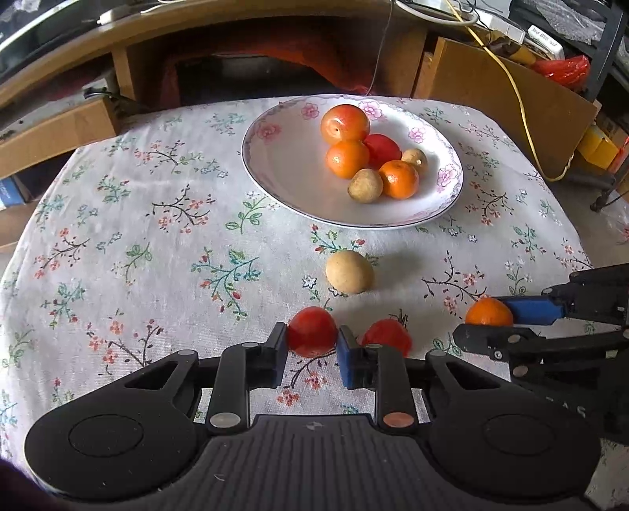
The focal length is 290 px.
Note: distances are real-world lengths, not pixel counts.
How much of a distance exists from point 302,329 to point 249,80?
389 mm

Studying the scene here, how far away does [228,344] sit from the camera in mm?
162

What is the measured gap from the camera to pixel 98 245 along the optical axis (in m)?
0.19

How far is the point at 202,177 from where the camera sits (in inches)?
9.26

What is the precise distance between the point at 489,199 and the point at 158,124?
0.37m

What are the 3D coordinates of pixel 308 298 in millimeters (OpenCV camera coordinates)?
(-3, 20, 182)

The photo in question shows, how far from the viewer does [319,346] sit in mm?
138

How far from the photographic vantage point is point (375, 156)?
0.22m

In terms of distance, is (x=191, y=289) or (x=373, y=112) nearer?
(x=191, y=289)

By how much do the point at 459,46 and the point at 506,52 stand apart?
0.10 metres

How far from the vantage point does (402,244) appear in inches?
8.13

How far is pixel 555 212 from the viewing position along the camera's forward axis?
0.765 feet

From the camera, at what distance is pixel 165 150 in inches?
10.07

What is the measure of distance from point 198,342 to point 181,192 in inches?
5.16

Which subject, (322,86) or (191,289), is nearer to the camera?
(191,289)

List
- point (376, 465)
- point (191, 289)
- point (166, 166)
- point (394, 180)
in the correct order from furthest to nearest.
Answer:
point (166, 166) → point (394, 180) → point (191, 289) → point (376, 465)

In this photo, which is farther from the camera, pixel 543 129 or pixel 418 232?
pixel 543 129

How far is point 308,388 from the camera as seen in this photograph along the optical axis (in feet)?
0.50

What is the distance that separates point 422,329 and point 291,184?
141 millimetres

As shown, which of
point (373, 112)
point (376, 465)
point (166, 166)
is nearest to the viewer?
point (376, 465)

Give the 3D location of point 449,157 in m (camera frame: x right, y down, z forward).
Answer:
(0.117, -0.094, 0.222)

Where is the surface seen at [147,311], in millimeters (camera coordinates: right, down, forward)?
(-106, 29, 165)

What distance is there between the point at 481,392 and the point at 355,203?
17.1cm
